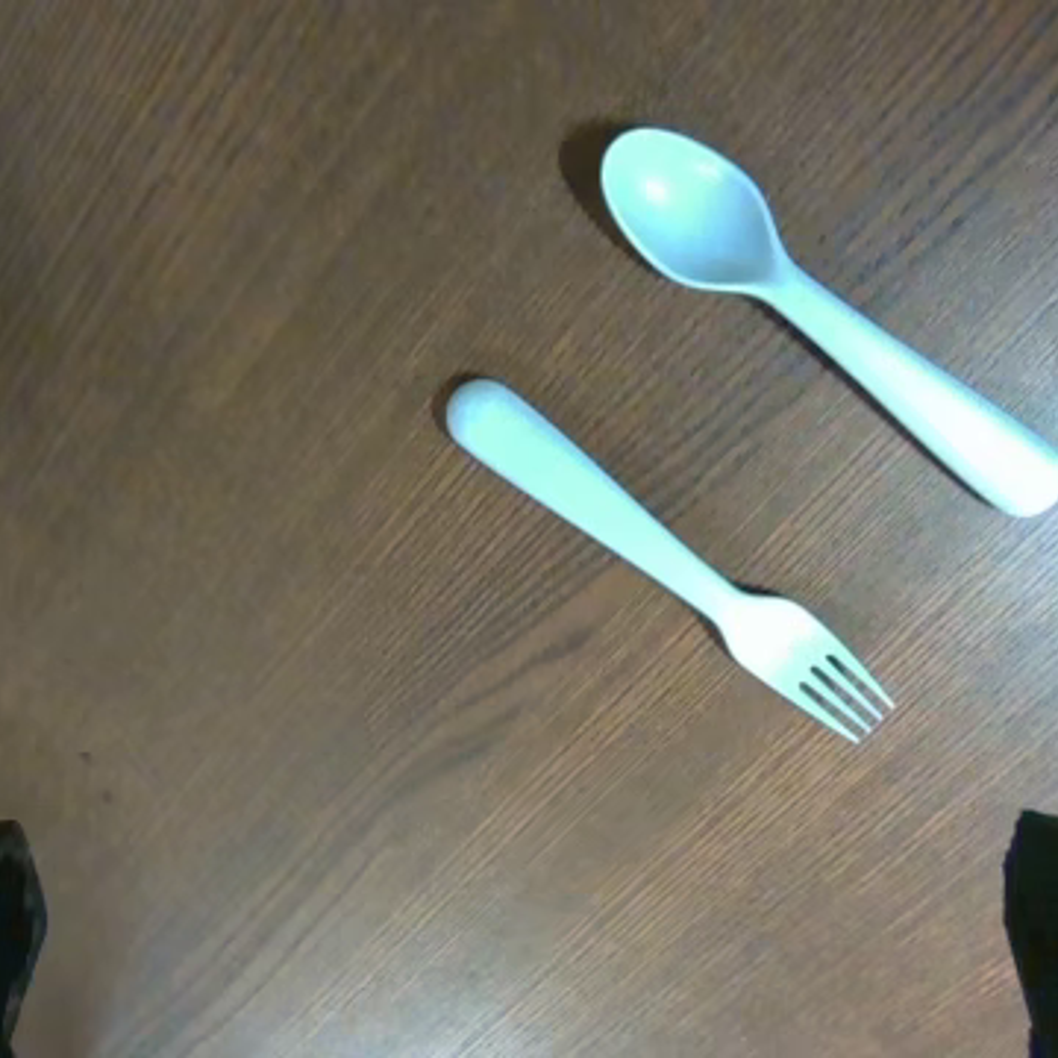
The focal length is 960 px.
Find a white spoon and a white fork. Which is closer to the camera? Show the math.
White spoon: pixel (686, 201), depth ≈ 25.8 cm
White fork: pixel (777, 636), depth ≈ 29.2 cm
Compare the depths: 25.8 < 29.2
Closer to the camera: white spoon
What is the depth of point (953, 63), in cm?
25.0
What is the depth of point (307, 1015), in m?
0.355
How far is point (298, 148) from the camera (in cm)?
27.2
